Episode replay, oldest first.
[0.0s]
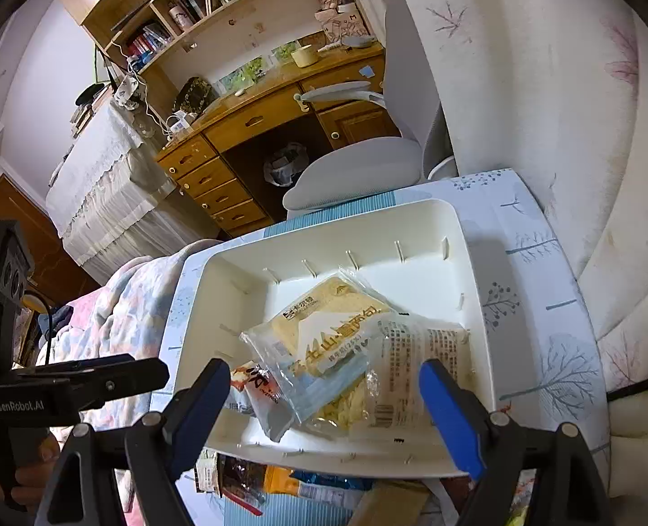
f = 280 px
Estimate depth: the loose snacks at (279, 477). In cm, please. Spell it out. Twenty-two centimetres.
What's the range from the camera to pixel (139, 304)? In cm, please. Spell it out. Seventy-seven centimetres.
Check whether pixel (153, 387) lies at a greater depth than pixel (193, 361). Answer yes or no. No.
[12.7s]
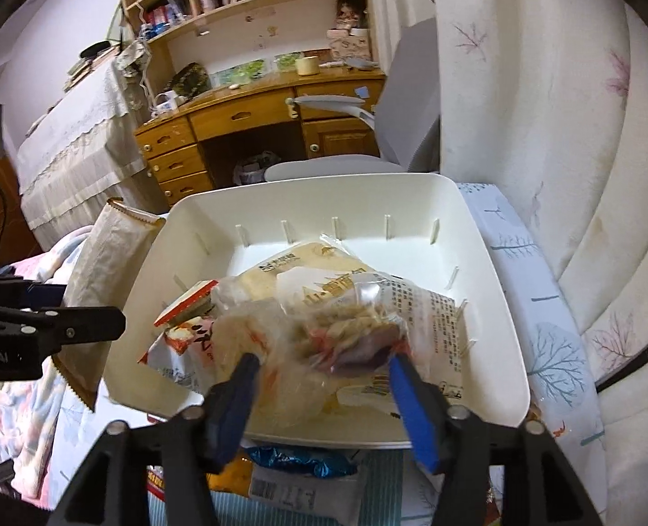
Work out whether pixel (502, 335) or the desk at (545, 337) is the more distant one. The desk at (545, 337).
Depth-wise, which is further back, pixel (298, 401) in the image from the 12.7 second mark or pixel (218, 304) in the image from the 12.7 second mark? Pixel (218, 304) in the image from the 12.7 second mark.
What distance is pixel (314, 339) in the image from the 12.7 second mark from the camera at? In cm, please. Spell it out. Seventeen centimetres.
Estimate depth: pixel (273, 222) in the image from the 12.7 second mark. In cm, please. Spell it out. Thirty-two centimetres.
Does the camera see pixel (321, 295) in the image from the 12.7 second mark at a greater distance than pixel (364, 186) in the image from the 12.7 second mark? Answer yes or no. No.
